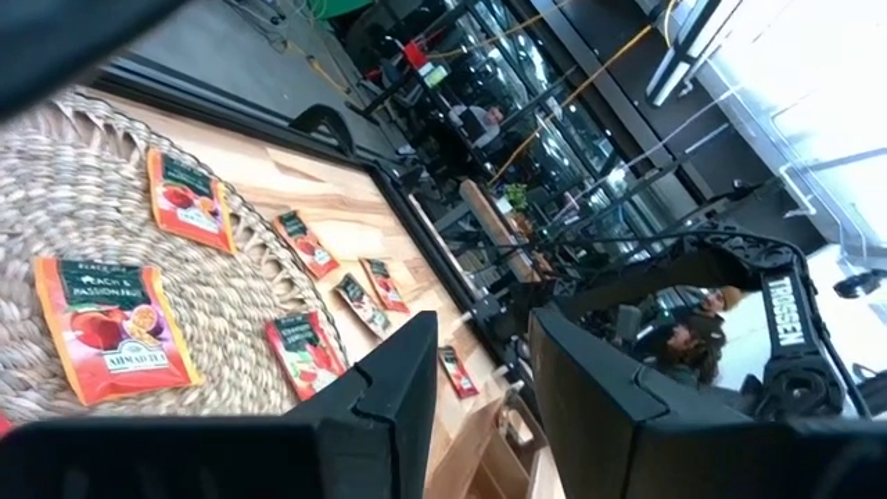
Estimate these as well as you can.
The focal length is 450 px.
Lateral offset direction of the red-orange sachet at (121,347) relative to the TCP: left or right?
left
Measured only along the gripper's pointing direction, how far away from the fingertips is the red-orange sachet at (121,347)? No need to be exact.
4 inches
